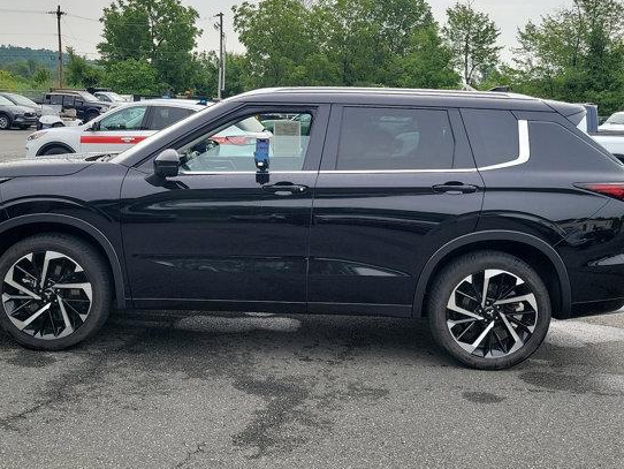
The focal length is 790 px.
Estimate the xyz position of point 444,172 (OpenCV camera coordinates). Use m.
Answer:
(0.85, -0.40, 5.08)

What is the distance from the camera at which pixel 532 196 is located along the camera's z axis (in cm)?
505

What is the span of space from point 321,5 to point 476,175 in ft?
243

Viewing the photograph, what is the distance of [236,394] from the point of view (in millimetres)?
4551

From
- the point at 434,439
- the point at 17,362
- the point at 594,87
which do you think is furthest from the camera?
the point at 594,87

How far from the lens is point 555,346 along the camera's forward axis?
19.0ft

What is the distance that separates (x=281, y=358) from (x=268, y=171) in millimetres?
1255

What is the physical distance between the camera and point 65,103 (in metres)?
42.3

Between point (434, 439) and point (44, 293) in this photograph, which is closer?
point (434, 439)

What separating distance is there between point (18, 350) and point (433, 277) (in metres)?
2.79

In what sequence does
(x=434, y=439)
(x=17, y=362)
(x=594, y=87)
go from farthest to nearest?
(x=594, y=87) → (x=17, y=362) → (x=434, y=439)

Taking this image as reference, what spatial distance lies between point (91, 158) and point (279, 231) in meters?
1.63

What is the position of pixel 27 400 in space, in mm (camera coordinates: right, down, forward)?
(-1580, 919, 4343)

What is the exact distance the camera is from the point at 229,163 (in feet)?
17.0

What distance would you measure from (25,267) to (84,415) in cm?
138

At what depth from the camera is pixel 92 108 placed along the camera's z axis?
131 ft

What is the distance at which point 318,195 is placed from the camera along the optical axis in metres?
5.03

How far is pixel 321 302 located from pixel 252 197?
0.81 meters

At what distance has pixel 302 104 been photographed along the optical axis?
519cm

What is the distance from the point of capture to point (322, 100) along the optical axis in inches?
204

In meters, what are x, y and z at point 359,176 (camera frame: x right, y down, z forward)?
(0.31, -0.37, 5.06)

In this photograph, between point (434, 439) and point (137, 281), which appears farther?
point (137, 281)
